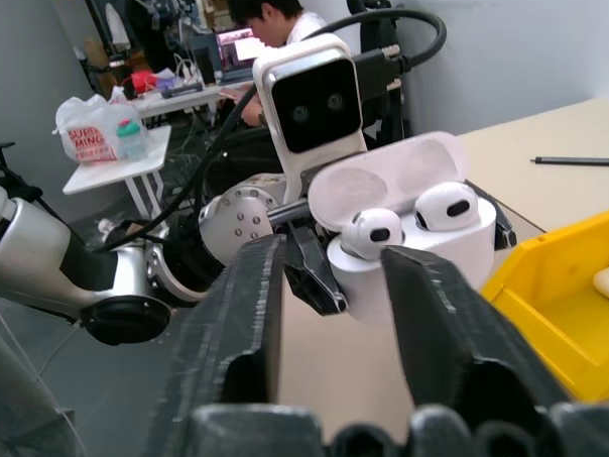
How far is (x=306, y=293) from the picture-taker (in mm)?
160

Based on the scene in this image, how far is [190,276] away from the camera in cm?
30.9

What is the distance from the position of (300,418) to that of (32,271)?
0.907ft

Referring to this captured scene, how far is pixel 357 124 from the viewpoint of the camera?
189mm

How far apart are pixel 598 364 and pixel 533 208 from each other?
0.939 ft

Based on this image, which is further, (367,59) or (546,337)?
(546,337)

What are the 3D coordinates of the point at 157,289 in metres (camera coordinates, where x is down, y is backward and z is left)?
(0.048, -0.314, 0.116)

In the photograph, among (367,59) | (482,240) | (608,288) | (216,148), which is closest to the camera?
(482,240)

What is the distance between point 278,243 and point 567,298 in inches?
14.75

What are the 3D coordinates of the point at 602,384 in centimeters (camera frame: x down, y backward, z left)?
(10.3, -25.9, -19.5)

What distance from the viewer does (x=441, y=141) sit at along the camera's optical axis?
0.161 m

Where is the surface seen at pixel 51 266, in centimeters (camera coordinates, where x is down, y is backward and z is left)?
(2.6, -26.8, 17.1)

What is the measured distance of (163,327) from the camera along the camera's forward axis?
0.321 m

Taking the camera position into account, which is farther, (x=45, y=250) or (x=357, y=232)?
(x=45, y=250)

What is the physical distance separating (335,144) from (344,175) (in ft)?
0.085

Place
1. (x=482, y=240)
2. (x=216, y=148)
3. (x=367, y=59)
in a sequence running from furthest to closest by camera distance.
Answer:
1. (x=216, y=148)
2. (x=367, y=59)
3. (x=482, y=240)

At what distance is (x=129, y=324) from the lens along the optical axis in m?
0.307

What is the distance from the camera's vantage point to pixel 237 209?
0.880 feet

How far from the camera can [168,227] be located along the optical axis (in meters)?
0.315

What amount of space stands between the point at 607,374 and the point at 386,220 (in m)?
0.222

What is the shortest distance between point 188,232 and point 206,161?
66mm

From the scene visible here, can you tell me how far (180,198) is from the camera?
0.274m

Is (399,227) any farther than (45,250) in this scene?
No
